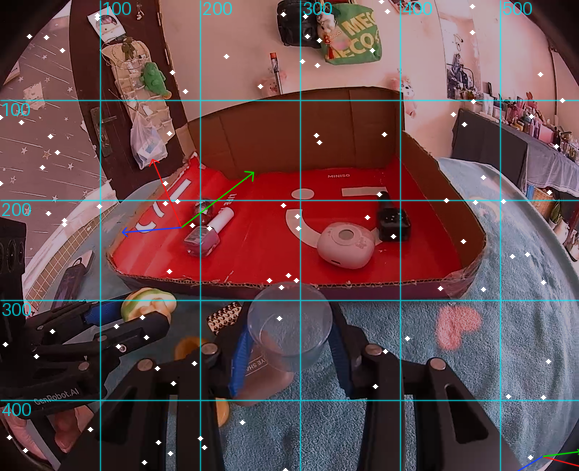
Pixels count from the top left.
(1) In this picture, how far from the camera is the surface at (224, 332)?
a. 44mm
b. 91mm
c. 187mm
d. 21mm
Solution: b.
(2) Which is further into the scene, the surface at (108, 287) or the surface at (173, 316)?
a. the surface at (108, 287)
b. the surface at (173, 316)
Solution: a.
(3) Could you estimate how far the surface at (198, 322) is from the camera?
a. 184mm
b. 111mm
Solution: a.
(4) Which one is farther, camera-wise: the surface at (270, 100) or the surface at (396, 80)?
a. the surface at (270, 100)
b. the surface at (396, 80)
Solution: b.
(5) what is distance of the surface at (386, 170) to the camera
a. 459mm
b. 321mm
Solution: b.
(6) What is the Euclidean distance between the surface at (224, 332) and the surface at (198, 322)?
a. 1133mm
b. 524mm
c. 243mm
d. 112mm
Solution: d.
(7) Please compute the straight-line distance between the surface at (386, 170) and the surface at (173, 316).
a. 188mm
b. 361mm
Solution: b.
